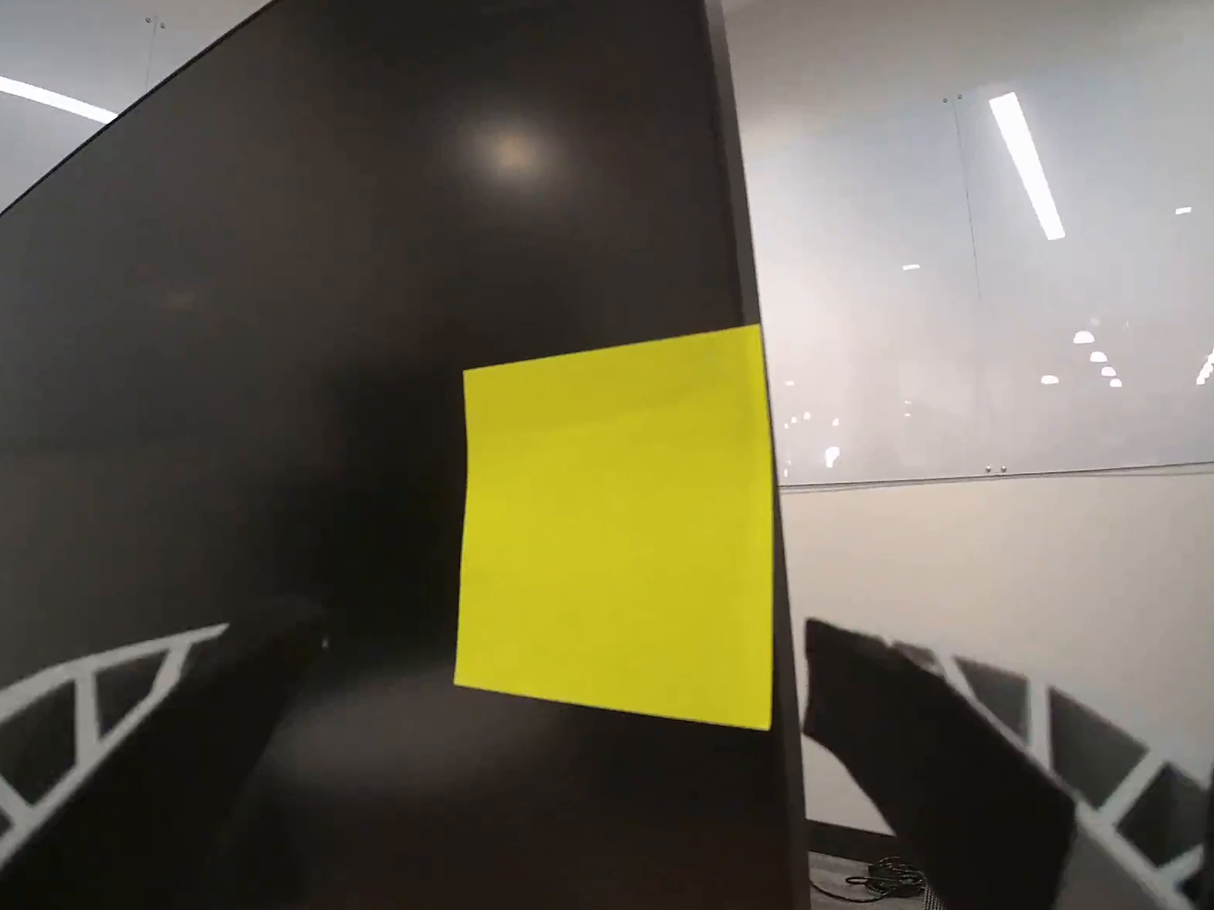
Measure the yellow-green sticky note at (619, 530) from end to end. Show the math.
Real size ≈ 7.7 cm
Edges: (614, 711), (626, 345)
Apparent size = √((626 − 614)² + (711 − 345)²) = 366 px
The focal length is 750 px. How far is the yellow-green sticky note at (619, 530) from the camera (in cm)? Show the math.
Distance from the camera = focal length × real size ÷ apparent size = 750 × 7.7 ÷ 366 = 15.8 cm
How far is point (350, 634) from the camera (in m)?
0.206
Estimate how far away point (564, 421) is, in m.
0.166
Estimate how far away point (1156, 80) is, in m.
1.899
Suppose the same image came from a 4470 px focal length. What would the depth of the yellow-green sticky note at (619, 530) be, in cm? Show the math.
Distance from the camera = focal length × real size ÷ apparent size = 4470 × 7.7 ÷ 366 = 94.0 cm
